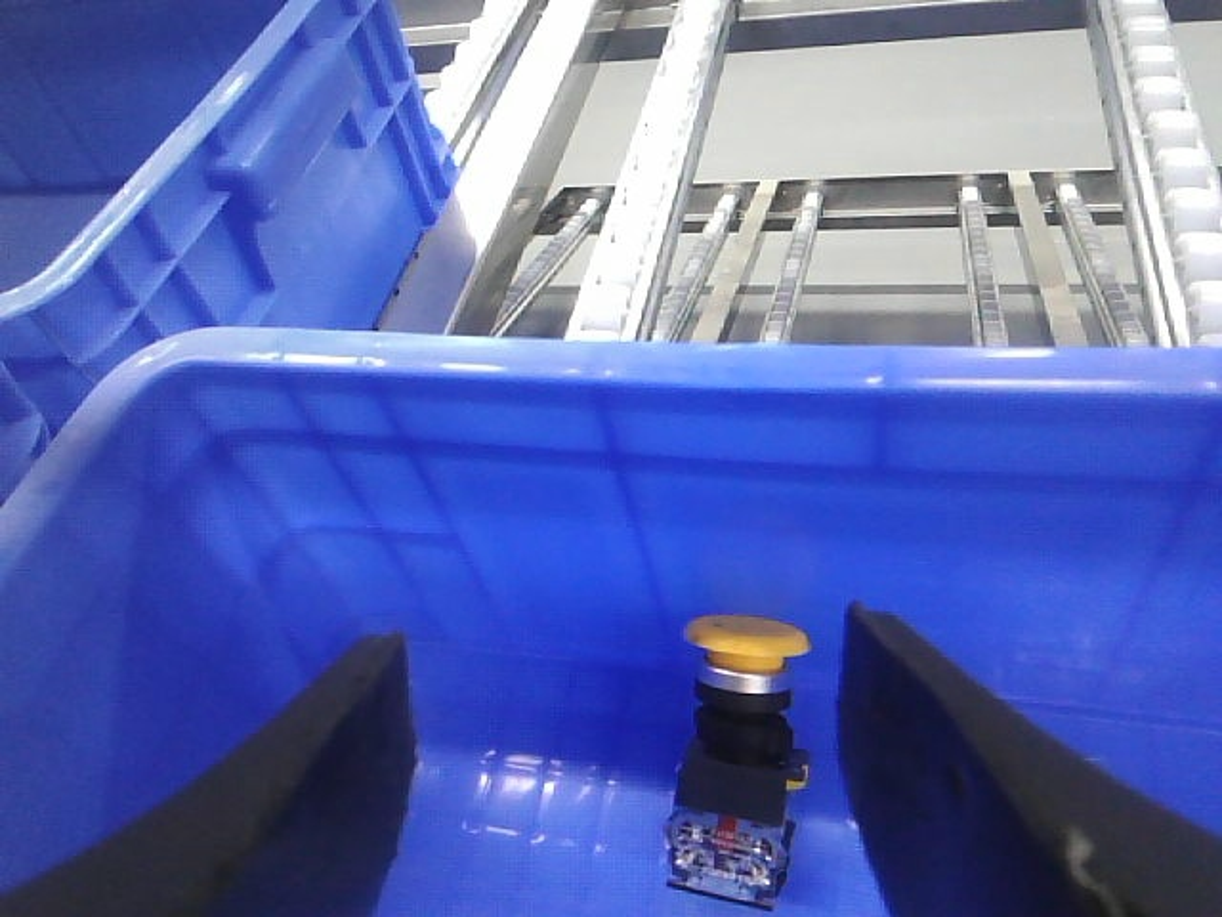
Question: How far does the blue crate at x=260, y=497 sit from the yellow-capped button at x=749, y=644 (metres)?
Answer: 0.155

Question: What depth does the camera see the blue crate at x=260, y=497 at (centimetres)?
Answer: 29.0

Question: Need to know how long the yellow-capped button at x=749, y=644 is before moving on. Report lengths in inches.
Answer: 1.3

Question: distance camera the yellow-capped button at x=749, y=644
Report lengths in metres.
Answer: 0.266

